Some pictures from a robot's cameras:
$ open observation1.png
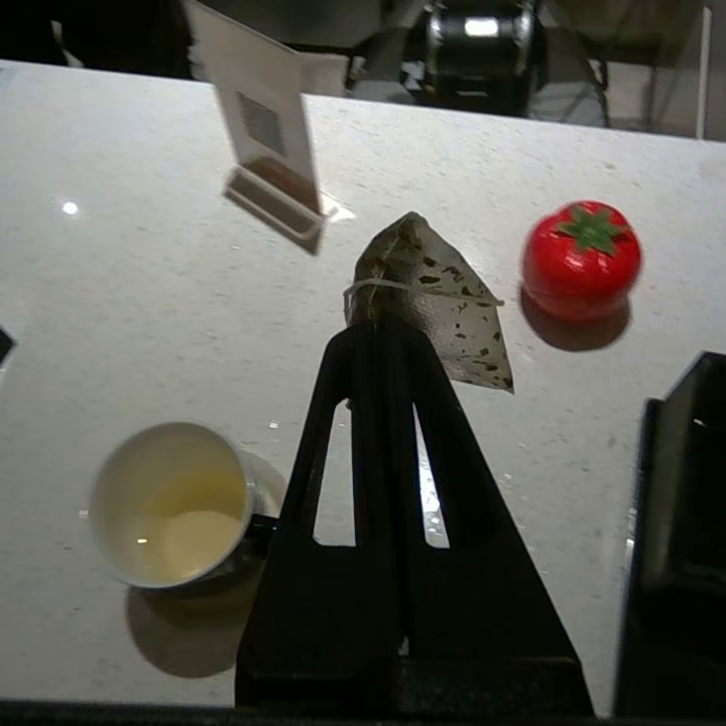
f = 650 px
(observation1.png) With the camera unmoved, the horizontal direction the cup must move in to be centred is right.
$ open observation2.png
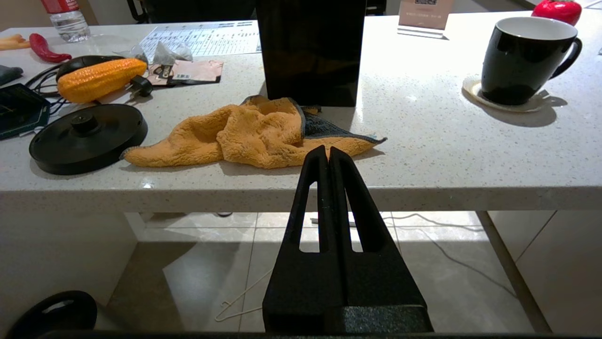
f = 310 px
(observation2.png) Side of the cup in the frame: right.
